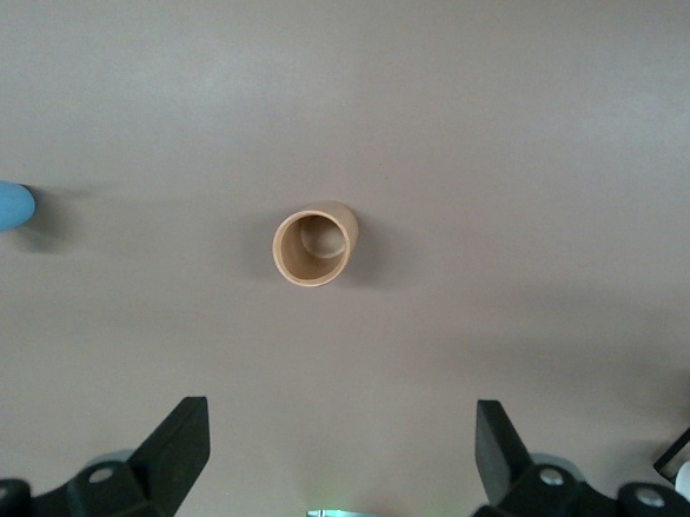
### Estimate the distance between the fingertips and the tan cup at (316, 240). (Unit: inches) Roughly is fine. Spell it out.
Seventeen inches

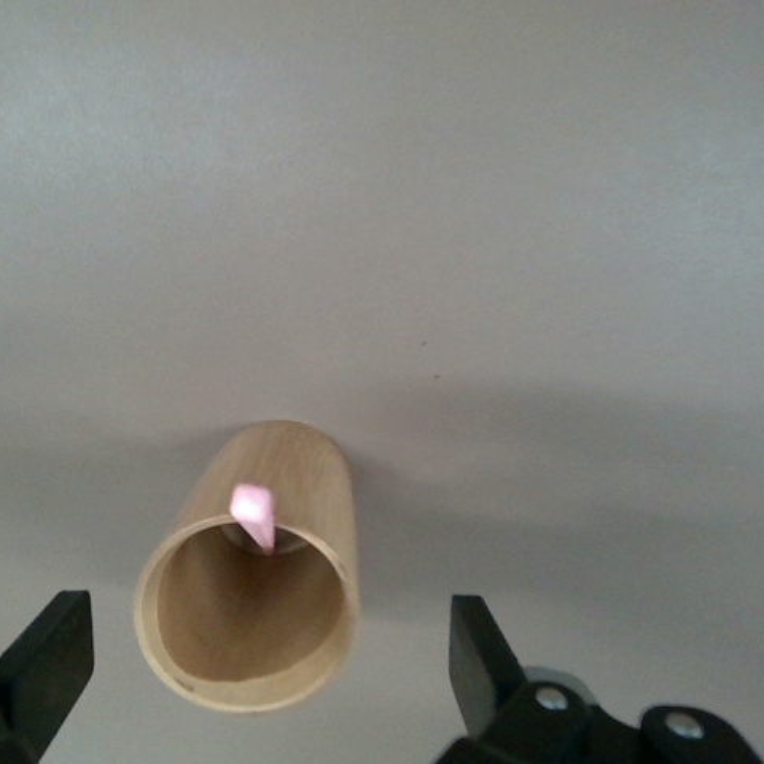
### Estimate the distance between the fingertips and the tan cup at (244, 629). (Unit: inches) Roughly is fine. Spell it out.
Five inches

